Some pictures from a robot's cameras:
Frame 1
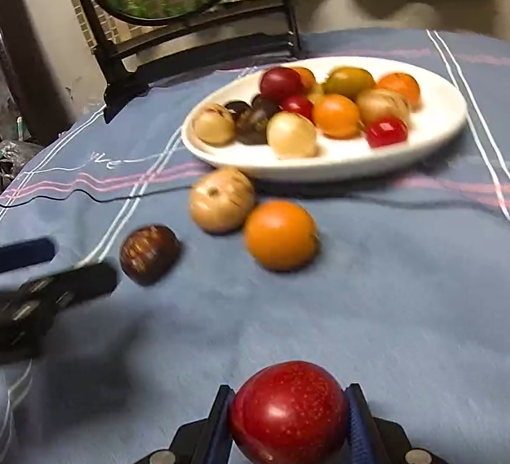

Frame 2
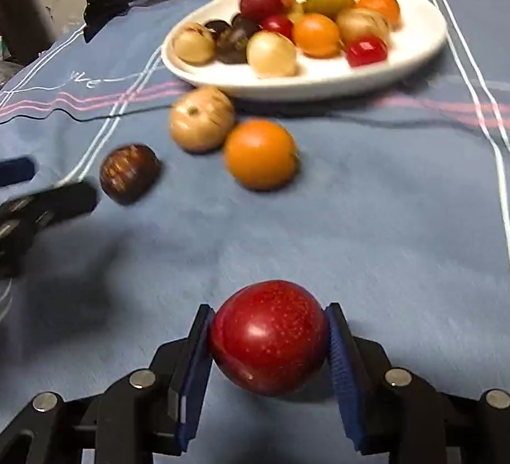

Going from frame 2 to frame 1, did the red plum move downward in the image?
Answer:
Yes.
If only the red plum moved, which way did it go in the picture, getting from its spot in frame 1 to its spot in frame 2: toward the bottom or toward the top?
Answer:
Toward the top.
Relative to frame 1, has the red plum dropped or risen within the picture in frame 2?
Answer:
Risen.
